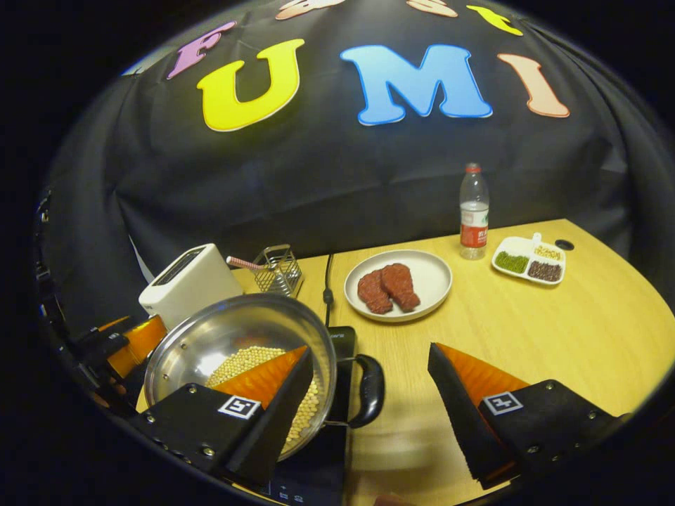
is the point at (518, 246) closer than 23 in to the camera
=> yes
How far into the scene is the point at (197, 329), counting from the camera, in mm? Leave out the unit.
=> 263
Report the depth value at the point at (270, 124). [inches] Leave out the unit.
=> 18.0
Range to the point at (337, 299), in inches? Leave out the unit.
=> 17.3
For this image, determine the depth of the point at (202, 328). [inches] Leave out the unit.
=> 10.5
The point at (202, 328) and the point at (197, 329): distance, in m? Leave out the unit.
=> 0.008
